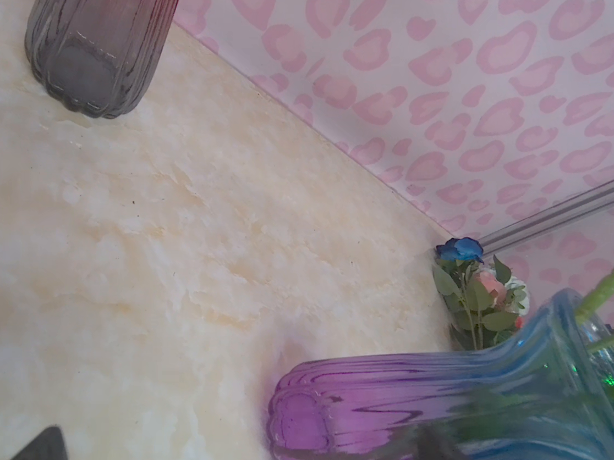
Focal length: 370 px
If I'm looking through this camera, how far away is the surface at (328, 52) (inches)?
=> 22 in.
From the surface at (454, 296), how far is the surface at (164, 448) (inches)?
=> 22 in.
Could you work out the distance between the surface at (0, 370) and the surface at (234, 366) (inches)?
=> 7 in.
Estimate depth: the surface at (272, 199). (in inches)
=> 18 in.
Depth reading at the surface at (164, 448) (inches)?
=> 9 in.
